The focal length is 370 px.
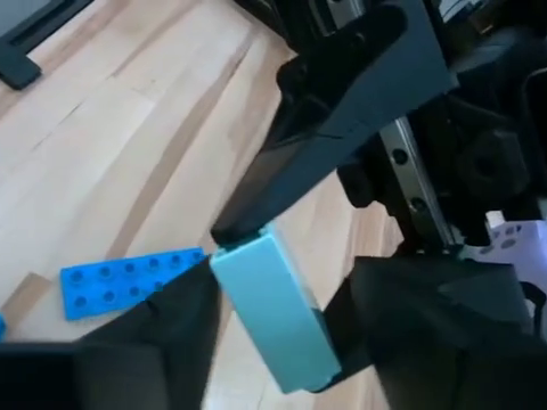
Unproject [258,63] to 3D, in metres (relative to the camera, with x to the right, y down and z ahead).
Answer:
(-0.018, -0.160, 0.418)

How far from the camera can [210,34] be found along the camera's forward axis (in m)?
0.40

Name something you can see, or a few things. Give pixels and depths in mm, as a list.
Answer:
- flat blue plate [123,283]: 234 mm
- light teal block [277,308]: 87 mm

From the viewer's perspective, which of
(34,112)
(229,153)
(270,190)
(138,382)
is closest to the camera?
(138,382)

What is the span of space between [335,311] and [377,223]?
0.30 metres

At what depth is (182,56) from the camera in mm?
361

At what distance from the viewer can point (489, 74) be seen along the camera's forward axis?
125 millimetres

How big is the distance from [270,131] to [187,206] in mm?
183

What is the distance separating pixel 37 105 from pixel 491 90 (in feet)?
0.94

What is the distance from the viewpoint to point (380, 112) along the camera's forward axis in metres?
0.11

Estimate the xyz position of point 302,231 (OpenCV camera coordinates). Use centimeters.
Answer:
(2.6, 2.5, 34.6)

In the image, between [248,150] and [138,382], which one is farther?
[248,150]

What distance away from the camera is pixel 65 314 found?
214 mm

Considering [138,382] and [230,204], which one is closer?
[138,382]

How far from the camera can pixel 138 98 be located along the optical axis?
31.4 cm

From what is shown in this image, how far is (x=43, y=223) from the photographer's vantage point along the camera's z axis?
23.4cm

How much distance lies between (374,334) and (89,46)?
330mm

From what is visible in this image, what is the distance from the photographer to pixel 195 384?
8.3 centimetres
